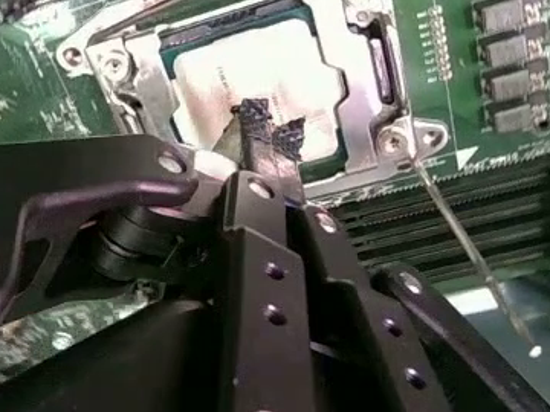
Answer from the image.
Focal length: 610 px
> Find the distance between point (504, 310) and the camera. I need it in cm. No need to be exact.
22
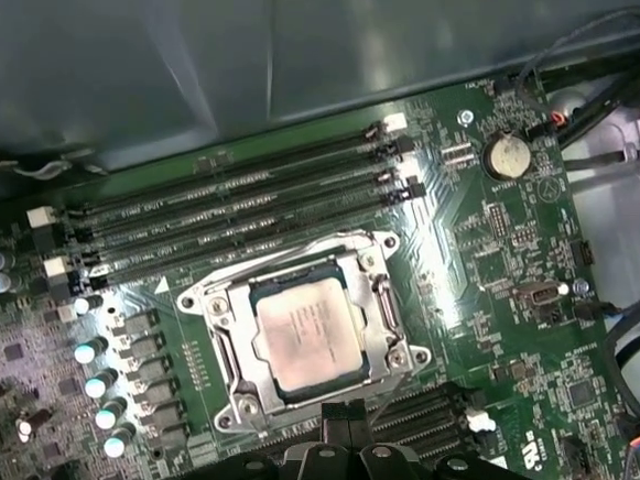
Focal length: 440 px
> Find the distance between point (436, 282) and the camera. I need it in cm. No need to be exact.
21
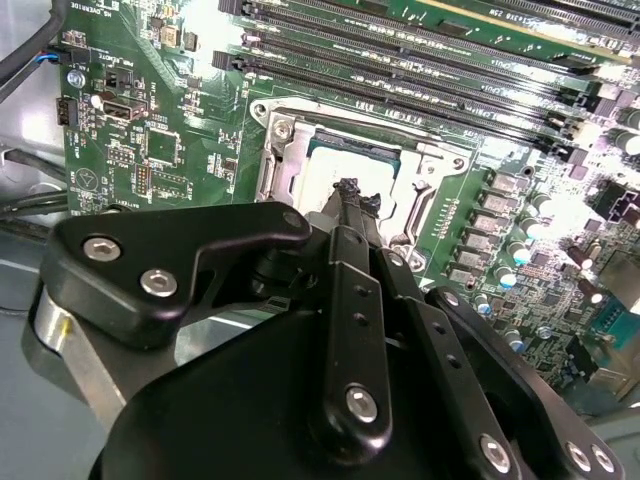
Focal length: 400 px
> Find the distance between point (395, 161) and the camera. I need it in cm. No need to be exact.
18
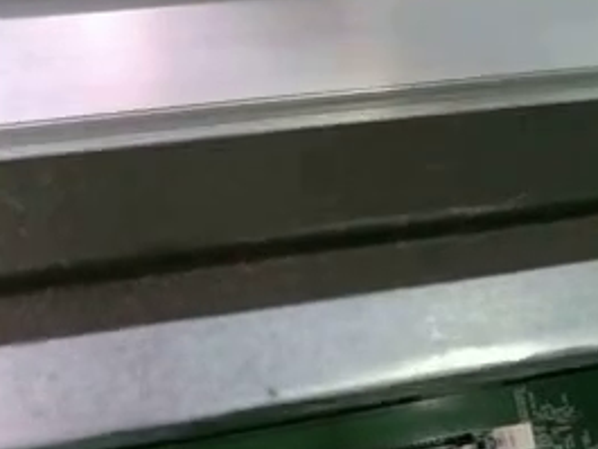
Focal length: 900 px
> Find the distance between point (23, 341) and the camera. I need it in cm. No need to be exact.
6
